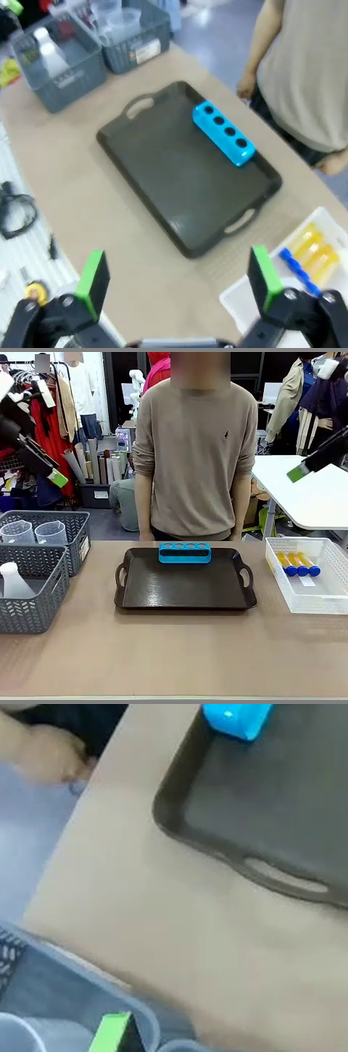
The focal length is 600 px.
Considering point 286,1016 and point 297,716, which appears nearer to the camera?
point 286,1016

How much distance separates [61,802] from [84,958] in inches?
47.71

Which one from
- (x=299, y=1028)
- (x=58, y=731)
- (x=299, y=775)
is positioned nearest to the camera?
(x=299, y=1028)

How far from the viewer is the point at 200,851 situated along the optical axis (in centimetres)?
57.3

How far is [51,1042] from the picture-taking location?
1.524ft

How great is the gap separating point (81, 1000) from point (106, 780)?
0.747 feet

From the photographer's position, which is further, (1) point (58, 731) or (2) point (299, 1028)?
(1) point (58, 731)

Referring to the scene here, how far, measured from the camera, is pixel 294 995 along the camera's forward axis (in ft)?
1.70

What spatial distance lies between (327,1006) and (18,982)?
30.9 centimetres

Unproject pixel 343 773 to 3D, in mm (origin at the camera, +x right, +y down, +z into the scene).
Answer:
(159, -98, 541)

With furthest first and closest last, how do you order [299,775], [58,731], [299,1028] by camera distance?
[58,731] → [299,775] → [299,1028]

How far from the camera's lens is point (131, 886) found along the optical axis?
0.59m

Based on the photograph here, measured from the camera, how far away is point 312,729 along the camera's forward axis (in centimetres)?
56.1

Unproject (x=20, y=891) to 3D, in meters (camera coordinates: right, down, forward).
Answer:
(-0.449, 0.041, 1.716)

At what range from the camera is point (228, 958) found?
54.3 centimetres

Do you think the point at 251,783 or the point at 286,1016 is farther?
the point at 251,783

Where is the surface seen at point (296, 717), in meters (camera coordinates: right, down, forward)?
(0.119, -0.159, 0.570)

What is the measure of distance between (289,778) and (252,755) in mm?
45

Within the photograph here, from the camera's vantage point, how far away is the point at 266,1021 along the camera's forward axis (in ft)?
1.70

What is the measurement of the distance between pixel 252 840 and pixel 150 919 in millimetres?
124

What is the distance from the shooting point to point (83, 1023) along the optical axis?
56.9cm

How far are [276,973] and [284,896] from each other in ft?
0.24

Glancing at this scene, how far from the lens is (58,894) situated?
2.019 feet
